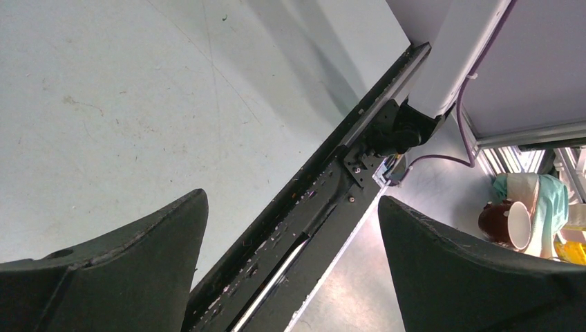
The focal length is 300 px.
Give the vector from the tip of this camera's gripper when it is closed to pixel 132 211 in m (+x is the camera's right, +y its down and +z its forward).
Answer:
(-0.197, 0.037, 0.212)

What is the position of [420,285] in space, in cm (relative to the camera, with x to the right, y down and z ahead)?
(4.2, 4.0, 9.9)

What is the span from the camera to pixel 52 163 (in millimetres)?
325

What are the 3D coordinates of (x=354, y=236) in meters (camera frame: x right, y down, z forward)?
(0.108, 0.126, 0.537)

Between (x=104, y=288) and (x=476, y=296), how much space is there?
88mm

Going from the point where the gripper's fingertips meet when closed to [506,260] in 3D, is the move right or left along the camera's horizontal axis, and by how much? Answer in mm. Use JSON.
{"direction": "right", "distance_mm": 52}

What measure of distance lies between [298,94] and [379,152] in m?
0.187

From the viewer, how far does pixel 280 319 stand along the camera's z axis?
444 millimetres

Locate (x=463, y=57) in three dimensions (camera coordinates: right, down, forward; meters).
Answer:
(0.208, -0.135, 0.362)

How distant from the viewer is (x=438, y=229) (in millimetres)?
97

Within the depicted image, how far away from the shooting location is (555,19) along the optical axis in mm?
533

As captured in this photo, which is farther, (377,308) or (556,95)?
(556,95)

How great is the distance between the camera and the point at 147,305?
0.091 meters

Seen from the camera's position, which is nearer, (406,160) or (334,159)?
(334,159)

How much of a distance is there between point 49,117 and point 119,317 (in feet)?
1.156

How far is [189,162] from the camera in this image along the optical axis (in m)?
0.402

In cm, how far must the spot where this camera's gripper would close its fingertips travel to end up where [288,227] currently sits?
32.8

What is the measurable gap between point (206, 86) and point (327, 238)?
0.308 meters

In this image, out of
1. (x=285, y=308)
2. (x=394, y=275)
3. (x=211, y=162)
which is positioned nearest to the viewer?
(x=394, y=275)

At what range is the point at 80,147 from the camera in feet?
1.115

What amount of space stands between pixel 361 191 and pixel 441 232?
1.508 feet

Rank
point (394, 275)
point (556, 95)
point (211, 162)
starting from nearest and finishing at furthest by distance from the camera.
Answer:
1. point (394, 275)
2. point (211, 162)
3. point (556, 95)

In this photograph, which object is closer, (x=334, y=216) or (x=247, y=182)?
(x=247, y=182)

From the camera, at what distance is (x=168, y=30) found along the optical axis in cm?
40.2

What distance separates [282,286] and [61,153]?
335 millimetres

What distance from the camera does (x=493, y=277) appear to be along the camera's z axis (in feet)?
0.206

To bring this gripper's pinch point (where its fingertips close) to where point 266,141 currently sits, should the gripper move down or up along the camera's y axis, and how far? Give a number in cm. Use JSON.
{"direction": "up", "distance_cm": 5.8}
